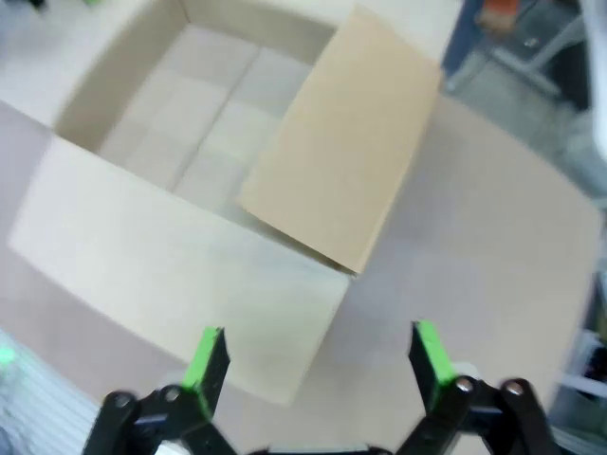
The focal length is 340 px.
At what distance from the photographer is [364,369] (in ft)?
1.26

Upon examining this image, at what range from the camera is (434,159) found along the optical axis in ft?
1.38

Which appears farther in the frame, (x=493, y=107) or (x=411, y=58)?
(x=493, y=107)

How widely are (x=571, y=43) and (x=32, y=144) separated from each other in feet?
7.15

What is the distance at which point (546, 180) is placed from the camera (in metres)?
0.44

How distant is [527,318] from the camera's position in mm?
410

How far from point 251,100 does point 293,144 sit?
18.2cm

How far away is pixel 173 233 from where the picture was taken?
28.6 centimetres

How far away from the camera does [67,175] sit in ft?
0.94

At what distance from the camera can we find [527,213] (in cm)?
42.6

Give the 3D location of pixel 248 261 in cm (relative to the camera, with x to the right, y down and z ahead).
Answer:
(-4.7, 2.2, 28.8)

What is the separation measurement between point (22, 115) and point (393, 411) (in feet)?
2.27

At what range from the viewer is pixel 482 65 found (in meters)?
1.44

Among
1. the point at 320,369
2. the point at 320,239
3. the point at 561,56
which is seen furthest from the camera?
the point at 561,56

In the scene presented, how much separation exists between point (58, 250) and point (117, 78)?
21.8cm

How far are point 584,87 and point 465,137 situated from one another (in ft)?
5.47

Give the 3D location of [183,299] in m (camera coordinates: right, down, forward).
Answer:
(-0.104, 0.055, 0.281)

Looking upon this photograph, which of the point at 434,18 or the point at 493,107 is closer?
the point at 434,18

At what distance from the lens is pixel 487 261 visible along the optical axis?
412 mm

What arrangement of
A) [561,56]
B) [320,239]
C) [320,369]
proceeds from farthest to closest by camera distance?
[561,56] → [320,369] → [320,239]

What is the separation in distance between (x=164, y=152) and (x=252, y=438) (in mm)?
369

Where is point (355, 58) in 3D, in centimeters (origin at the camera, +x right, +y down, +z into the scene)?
(4.7, -16.3, 28.5)

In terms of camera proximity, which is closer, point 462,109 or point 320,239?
point 320,239
